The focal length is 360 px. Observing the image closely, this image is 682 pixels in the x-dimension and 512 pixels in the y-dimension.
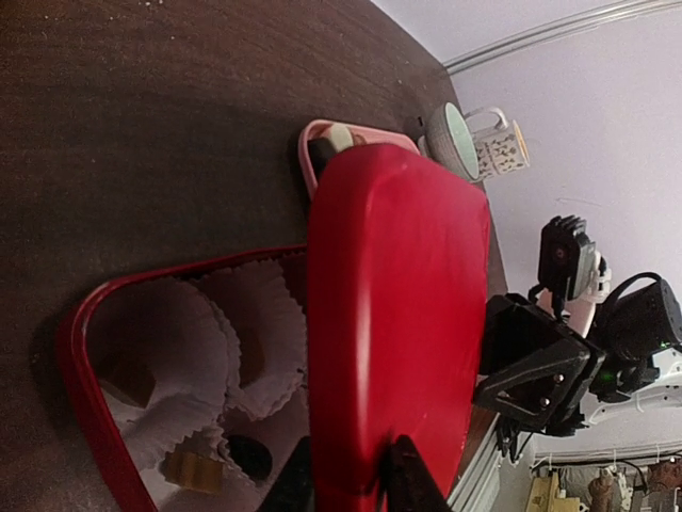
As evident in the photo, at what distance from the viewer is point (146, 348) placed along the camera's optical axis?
14.0cm

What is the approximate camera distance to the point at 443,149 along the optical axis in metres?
0.418

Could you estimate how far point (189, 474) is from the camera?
13.0cm

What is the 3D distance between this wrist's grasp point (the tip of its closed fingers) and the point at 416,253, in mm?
59

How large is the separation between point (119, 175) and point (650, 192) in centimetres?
87.1

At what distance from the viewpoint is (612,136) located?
60.3 centimetres

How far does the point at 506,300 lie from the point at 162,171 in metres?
0.253

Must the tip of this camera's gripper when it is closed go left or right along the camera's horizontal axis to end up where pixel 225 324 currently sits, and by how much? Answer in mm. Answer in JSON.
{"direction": "left", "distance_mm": 61}

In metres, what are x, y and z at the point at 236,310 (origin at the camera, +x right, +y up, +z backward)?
(-0.059, -0.022, -0.177)

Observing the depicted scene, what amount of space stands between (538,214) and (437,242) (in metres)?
0.734

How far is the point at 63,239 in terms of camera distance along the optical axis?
4.85 inches

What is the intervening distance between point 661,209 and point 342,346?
835 millimetres

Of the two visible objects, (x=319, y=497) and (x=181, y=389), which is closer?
(x=319, y=497)

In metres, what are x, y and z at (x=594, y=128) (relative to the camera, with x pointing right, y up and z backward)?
(0.536, 0.305, -0.625)

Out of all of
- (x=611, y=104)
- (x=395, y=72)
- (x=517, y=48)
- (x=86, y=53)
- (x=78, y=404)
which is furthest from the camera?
(x=517, y=48)

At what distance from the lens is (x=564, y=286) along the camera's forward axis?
218 millimetres

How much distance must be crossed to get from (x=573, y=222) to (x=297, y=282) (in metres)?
0.183

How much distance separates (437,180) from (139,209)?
141mm

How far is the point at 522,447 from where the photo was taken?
2.056 feet

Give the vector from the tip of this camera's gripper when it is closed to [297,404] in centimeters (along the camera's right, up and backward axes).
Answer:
(-3.1, -2.5, -10.0)

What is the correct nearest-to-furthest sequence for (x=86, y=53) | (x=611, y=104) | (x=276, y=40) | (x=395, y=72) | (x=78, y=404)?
1. (x=78, y=404)
2. (x=86, y=53)
3. (x=276, y=40)
4. (x=395, y=72)
5. (x=611, y=104)

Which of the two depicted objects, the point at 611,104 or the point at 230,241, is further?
the point at 611,104

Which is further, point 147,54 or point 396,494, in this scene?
point 147,54

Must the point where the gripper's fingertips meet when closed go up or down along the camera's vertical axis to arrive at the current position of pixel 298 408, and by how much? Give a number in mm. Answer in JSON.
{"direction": "down", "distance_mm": 27}

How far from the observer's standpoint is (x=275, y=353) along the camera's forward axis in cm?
19.4

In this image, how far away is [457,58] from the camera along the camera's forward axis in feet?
2.473

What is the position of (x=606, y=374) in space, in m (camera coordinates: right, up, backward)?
(0.253, -0.106, -0.282)
